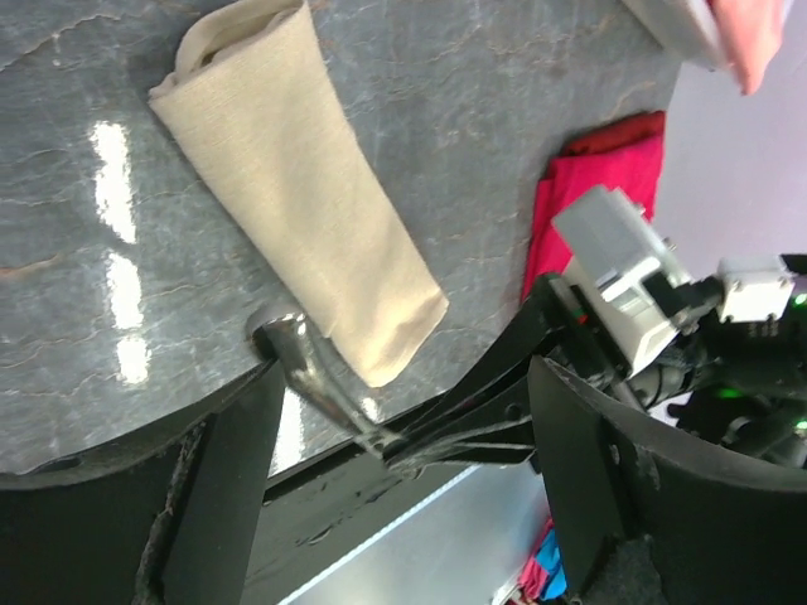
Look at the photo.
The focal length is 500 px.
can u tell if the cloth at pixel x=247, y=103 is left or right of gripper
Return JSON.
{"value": "left"}

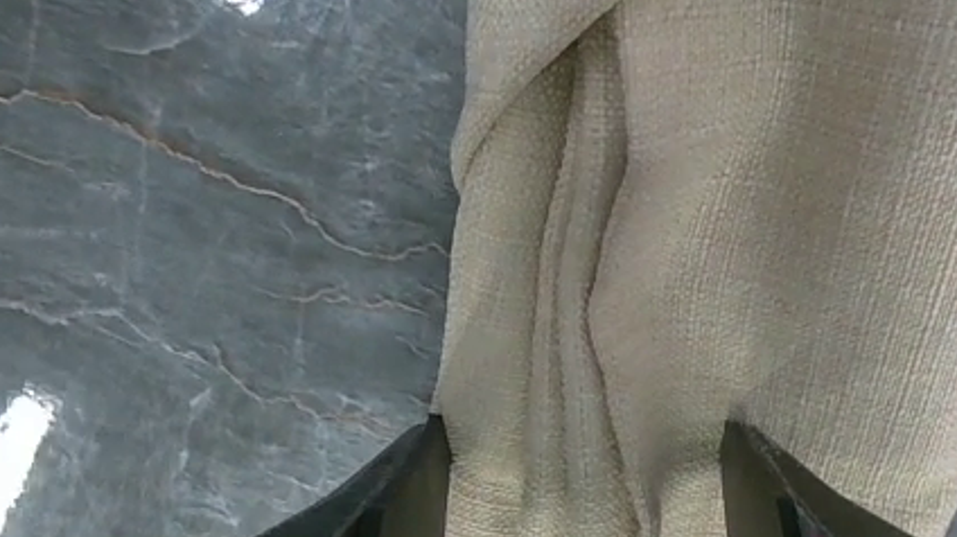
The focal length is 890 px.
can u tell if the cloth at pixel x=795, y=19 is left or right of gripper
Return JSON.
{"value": "right"}

